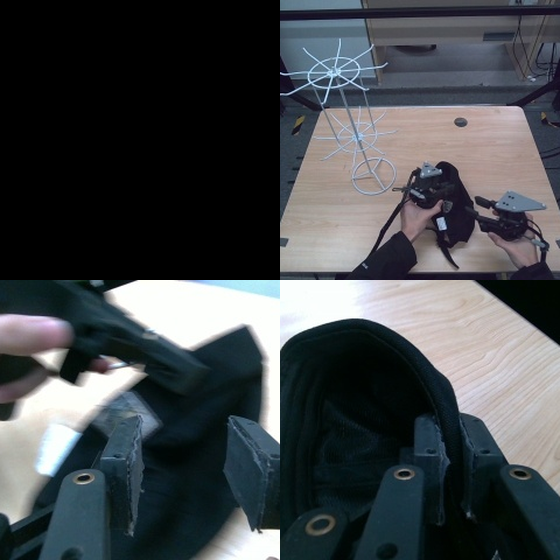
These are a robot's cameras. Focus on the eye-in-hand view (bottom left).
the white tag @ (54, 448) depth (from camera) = 263 mm
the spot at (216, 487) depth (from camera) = 190 mm
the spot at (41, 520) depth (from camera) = 66 mm
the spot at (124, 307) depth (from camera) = 529 mm
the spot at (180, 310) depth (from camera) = 483 mm
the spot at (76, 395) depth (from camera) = 326 mm
